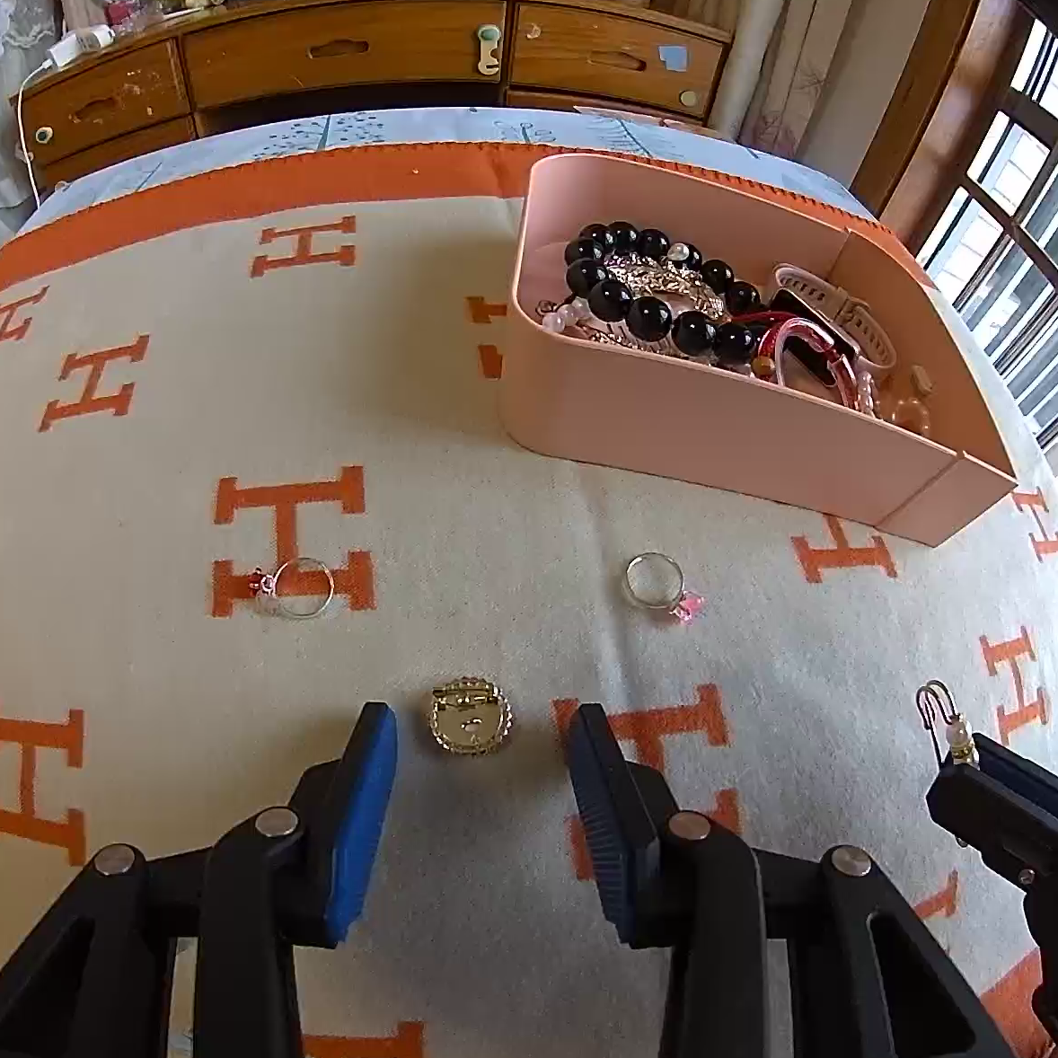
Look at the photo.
I need the width of the gold brooch. I need it in metres. Answer in a sentence.
=> The real width of the gold brooch is roughly 0.020 m.
Tell me the distance from the camera to the gold brooch. I need it in metres. Answer in a sentence.
=> Relative to the camera, the gold brooch sits at a depth of 0.126 m.
how far away is the pink tray from the camera in this shot
I need it in metres. Answer in a sentence.
=> The pink tray has a depth from the camera of 0.134 m.
Roughly how far is the pink tray at (730,431) from the gold brooch at (471,718) in the actual scene? I need it in metres. Answer in a sentence.
=> The actual distance between the pink tray and the gold brooch is close to 0.101 m.
